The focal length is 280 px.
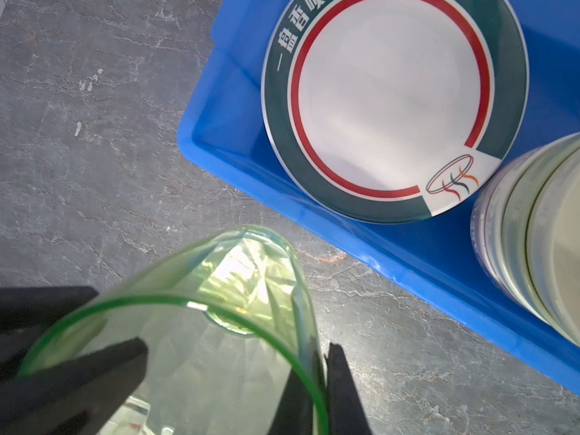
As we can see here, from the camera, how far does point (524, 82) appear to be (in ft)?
0.584

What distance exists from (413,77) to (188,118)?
0.585 feet

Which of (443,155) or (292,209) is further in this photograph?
(443,155)

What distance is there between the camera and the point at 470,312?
0.160 meters

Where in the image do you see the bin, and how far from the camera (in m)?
[388,261], 0.170 m

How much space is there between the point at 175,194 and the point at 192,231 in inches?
1.71

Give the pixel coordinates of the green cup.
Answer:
[217,307]

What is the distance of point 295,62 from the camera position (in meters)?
0.229

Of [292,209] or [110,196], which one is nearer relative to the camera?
[292,209]

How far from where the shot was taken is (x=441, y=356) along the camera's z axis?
0.256 m

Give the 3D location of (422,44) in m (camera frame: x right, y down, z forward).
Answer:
(0.108, -0.132, 0.209)

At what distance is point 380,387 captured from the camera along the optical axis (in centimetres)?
27.3

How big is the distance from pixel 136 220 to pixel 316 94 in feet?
0.806

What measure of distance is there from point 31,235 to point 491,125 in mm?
513

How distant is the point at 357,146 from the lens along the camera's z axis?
0.227 m

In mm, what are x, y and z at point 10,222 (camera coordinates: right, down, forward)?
(-347, 4, 386)

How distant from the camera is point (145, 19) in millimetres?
323

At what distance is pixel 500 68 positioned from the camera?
0.187 m

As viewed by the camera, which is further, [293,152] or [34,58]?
[34,58]
